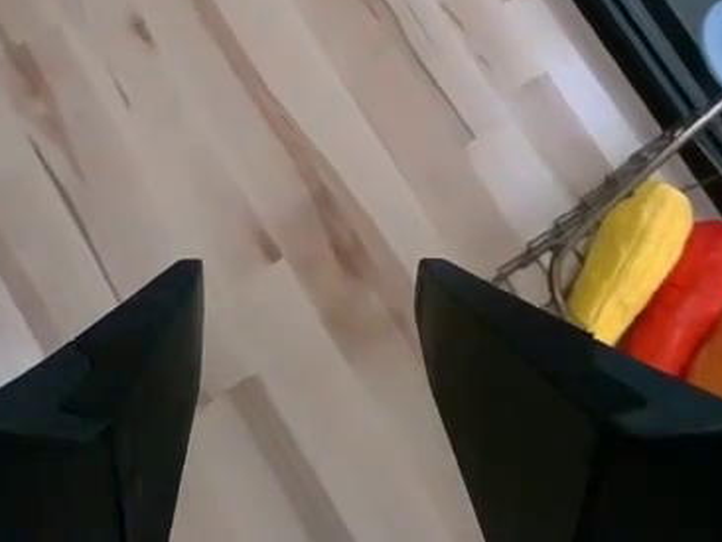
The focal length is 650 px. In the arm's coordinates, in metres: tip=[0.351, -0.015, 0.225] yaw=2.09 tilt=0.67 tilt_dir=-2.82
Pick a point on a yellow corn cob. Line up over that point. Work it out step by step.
Yellow corn cob: pixel (644, 231)
Spot straight below the gripper: (218, 352)
Error right in the image ≈ 0.233 m
Error up in the image ≈ 0.066 m
Image right, in the arm's axes = (cos(yaw), sin(yaw)) = (cos(2.09), sin(2.09)) = (-0.496, 0.868)
Image up, in the arm's axes = (-sin(yaw), cos(yaw)) = (-0.868, -0.496)
Move = error right * image right + error up * image up = 0.233 * (-0.496, 0.868) + 0.066 * (-0.868, -0.496) = (-0.173, 0.170) m
Target = tip + move = (0.351, -0.015) + (-0.173, 0.170) = (0.178, 0.155) m
Length of the move = sqrt((-0.173)^2 + 0.170^2) = 0.243 m
Lined up already (within 0.02 m)? 0.243 >= 0.02, so no
